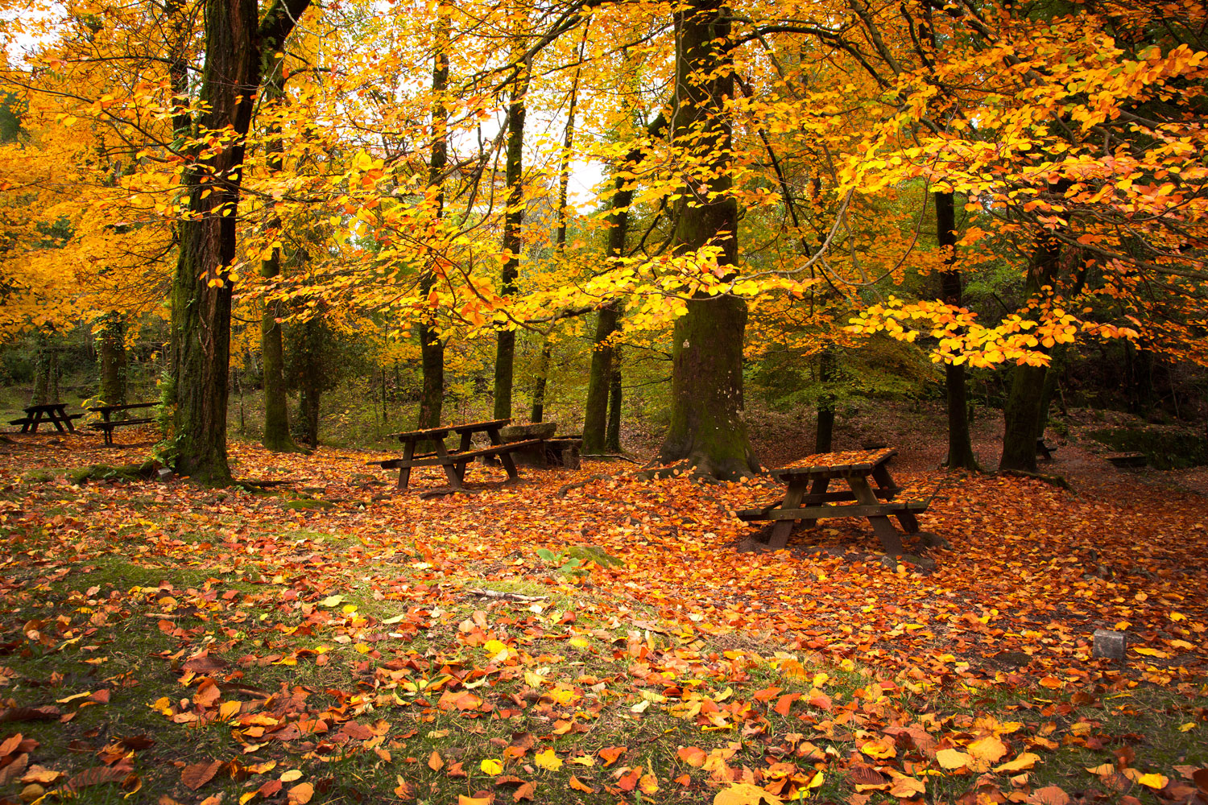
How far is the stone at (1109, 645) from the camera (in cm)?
366.0
